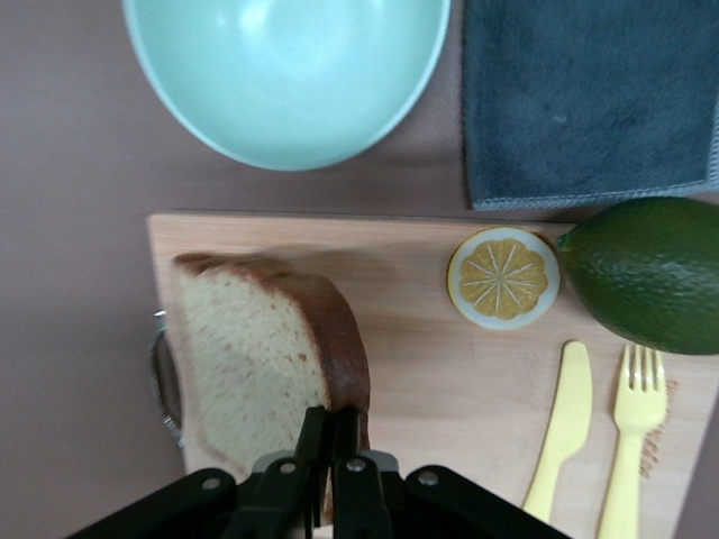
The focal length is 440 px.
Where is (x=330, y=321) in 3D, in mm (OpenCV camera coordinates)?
(-11, 17, 150)

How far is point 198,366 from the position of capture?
0.193 meters

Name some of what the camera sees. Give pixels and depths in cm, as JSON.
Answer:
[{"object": "lemon slice", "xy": [503, 277], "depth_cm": 23.3}, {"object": "dark crust", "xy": [340, 346], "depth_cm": 14.9}, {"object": "avocado", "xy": [646, 271], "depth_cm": 17.0}]

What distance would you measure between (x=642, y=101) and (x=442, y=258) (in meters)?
0.121

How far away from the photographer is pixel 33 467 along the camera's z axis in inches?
13.70

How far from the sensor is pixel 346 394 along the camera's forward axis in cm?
15.0

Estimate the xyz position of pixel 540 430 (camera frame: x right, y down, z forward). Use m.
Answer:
(0.109, 0.097, 0.262)

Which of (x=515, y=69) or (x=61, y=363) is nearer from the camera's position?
(x=515, y=69)

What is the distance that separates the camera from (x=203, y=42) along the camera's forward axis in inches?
8.19

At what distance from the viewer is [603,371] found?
24.5 centimetres

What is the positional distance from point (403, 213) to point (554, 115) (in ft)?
0.296

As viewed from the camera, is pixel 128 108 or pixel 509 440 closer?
pixel 128 108

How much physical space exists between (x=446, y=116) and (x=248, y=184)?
0.116 m

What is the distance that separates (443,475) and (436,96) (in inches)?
7.19

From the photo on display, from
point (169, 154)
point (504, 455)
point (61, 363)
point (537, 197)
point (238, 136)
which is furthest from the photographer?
point (61, 363)

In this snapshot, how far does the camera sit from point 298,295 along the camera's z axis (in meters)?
0.151

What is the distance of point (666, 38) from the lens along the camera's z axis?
0.197 metres

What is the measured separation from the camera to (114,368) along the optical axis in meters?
0.304
